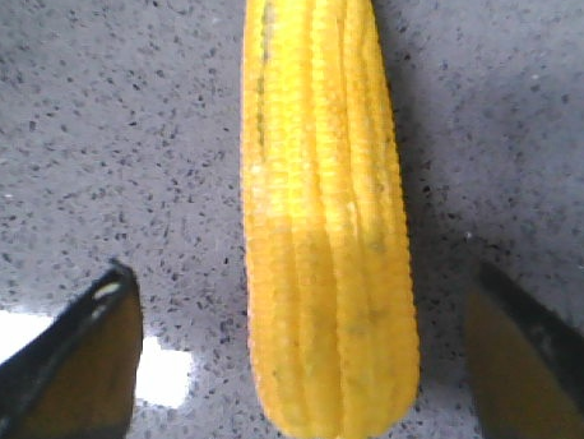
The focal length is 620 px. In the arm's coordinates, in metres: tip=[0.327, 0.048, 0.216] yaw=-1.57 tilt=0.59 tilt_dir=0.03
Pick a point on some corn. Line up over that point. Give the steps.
Corn: pixel (330, 308)
Going straight down, the gripper lands at: (308, 300)
Error right in the image ≈ 0.006 m
Error up in the image ≈ -0.003 m
Image right, in the arm's axes = (cos(yaw), sin(yaw)) = (cos(-1.57), sin(-1.57)) = (0.001, -1.000)
Image up, in the arm's axes = (-sin(yaw), cos(yaw)) = (1.000, 0.001)
Move = error right × image right + error up × image up = 0.006 × (0.001, -1.000) + (-0.003) × (1.000, 0.001) = (-0.003, -0.006) m
Goal = tip + move = (0.327, 0.048) + (-0.003, -0.006) = (0.324, 0.042) m
Length of the move = √((-0.003)² + (-0.006)²) = 0.007 m
Lined up before the move (within 0.02 m)? 0.007 < 0.02, so yes
